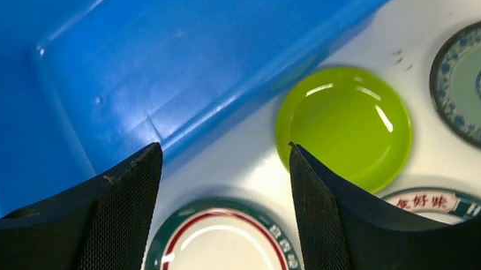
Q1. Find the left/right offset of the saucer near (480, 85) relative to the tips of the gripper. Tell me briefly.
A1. Just about 268 millimeters to the right.

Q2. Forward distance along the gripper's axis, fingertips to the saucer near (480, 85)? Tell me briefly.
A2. About 178 millimeters.

